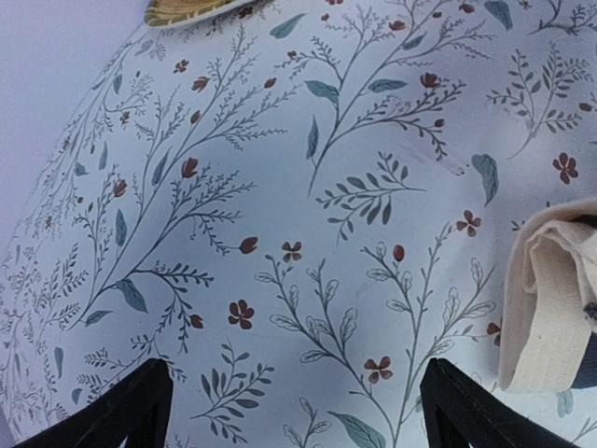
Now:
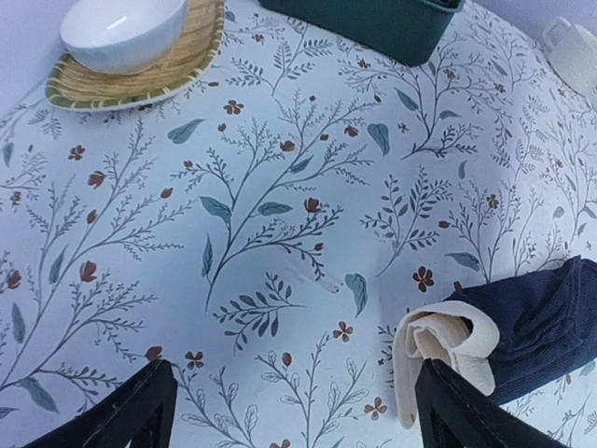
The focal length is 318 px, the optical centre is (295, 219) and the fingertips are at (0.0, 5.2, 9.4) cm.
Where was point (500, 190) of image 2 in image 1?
out of view
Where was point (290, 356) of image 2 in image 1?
[403, 249]
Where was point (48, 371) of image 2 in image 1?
[143, 270]
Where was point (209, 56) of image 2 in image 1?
out of view
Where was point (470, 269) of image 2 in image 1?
out of view
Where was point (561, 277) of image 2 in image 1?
out of view
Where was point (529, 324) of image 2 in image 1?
out of view
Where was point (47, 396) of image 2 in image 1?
[139, 296]
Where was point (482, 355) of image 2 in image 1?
out of view
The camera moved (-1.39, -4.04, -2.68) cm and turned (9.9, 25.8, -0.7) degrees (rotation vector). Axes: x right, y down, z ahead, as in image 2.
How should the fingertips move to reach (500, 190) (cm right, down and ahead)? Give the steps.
In image 1: out of view, so can't triangulate
Estimated depth: about 24.5 cm
Right of the camera: about 18.4 cm
Down from the camera: about -2.6 cm
Offset = (right, down, depth) - fingertips = (18.4, -2.6, 24.5) - (0.0, 5.2, 9.4) = (18.4, -7.8, 15.1) cm
Between the fingers? no
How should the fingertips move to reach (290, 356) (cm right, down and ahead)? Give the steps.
In image 1: (403, 249)
Lens distortion: too large to triangulate
Estimated depth: about 17.9 cm
Right of the camera: about -0.3 cm
Down from the camera: about 8.2 cm
Offset = (right, down, depth) - fingertips = (-0.3, 8.2, 17.9) - (0.0, 5.2, 9.4) = (-0.3, 3.0, 8.5) cm
Between the fingers? no
